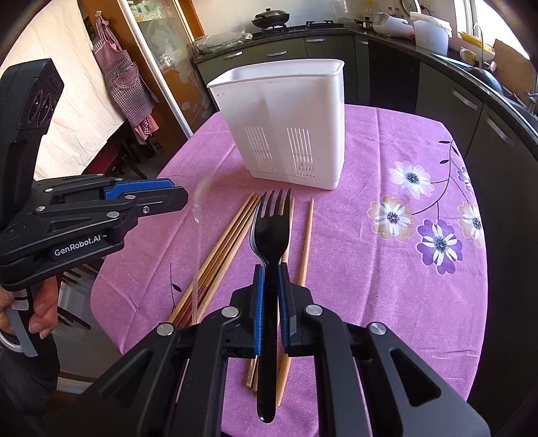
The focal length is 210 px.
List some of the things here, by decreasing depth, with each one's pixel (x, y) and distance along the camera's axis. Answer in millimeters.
wooden chopstick: [225, 255], 247 mm
wooden chopstick: [173, 319], 213 mm
white plastic container: [285, 119], 194 mm
wooden chopstick: [252, 374], 161 mm
wooden chopstick: [283, 372], 158 mm

